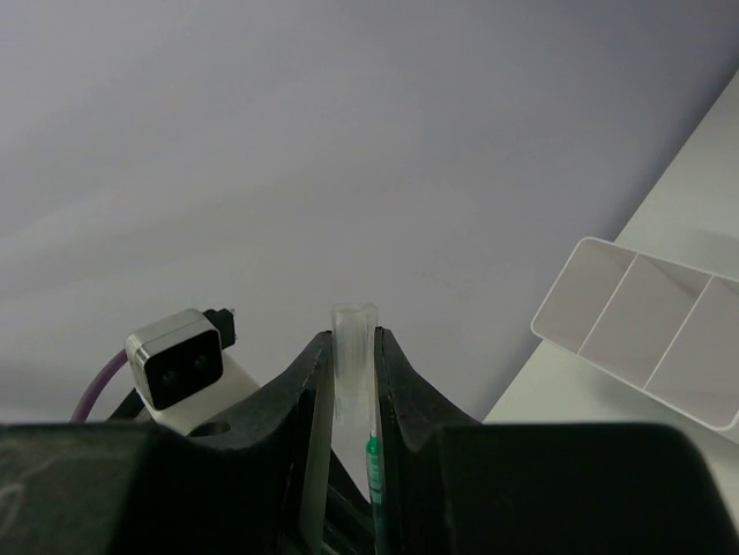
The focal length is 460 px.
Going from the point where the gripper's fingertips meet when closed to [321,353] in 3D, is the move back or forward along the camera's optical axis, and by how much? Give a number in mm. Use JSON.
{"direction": "back", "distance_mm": 28}

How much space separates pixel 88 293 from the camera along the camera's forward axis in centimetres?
57.3

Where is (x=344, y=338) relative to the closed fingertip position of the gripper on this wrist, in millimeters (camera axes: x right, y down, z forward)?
(-4, 0, 1)

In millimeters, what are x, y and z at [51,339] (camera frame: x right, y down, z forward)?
(-415, 76, 585)

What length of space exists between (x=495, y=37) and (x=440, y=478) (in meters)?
0.60

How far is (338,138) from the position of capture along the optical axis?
1.812 ft

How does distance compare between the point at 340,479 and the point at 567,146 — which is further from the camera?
the point at 567,146

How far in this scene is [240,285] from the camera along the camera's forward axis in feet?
1.94

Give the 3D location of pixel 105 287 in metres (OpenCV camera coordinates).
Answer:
(-0.337, 0.008, 0.573)

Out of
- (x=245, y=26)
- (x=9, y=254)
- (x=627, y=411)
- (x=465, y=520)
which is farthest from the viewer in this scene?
(x=9, y=254)

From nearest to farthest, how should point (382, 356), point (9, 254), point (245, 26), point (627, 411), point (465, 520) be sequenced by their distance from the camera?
point (465, 520), point (382, 356), point (627, 411), point (245, 26), point (9, 254)

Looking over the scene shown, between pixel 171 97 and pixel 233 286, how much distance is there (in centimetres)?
23.4

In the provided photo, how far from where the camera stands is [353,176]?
0.57m

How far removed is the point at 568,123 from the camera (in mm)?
562

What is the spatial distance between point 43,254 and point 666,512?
26.58 inches

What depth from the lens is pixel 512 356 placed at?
64.5 cm

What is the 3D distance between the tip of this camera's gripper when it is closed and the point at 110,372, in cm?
17.1

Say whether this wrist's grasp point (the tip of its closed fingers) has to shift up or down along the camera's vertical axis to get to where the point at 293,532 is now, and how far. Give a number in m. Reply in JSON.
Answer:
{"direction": "down", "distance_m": 0.019}

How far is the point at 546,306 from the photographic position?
15.58 inches

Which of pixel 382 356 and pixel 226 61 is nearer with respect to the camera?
pixel 382 356

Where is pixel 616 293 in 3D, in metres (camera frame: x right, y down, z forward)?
(0.191, 0.010, 0.354)

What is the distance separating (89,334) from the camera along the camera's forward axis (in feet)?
1.93

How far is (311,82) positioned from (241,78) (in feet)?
0.26

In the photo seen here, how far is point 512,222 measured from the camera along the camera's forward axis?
1.944ft

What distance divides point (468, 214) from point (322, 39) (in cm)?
27.1

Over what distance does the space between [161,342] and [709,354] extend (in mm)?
350
